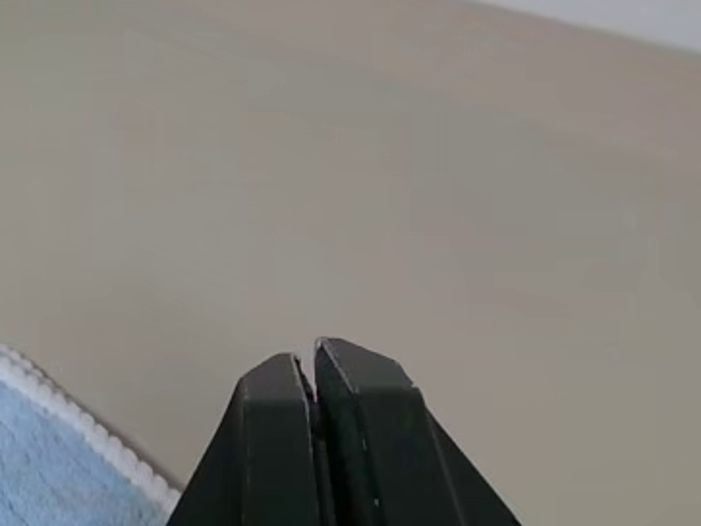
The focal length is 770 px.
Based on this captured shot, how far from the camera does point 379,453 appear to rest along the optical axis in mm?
68

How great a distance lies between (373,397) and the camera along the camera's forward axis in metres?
0.07

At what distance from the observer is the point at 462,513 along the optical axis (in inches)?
2.60

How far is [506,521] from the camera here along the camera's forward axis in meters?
0.07

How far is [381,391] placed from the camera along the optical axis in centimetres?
7.6

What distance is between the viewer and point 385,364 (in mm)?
84

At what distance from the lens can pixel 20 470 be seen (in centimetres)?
20.6

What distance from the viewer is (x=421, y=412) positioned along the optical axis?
7.4 cm

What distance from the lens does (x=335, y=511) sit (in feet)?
0.23
